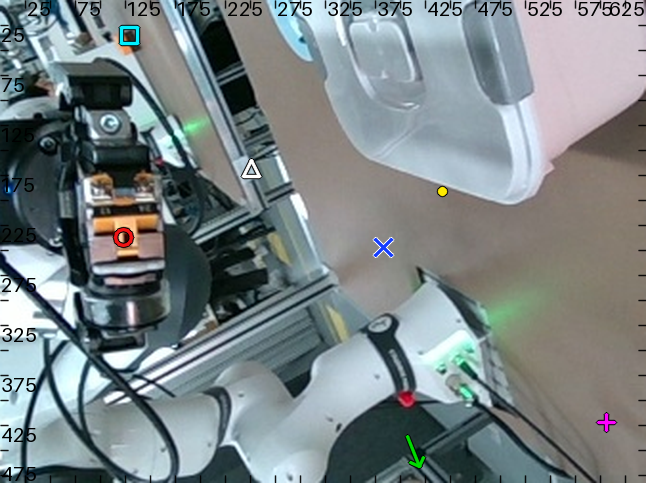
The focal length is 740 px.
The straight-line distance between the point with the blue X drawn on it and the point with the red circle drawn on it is 1.062 m.
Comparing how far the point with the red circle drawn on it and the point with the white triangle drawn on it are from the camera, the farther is the point with the white triangle drawn on it.
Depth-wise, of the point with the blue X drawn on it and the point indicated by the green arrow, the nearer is the point with the blue X drawn on it.
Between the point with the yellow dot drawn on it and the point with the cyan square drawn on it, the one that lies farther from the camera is the point with the cyan square drawn on it.
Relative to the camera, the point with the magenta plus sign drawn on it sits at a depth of 0.869 m.
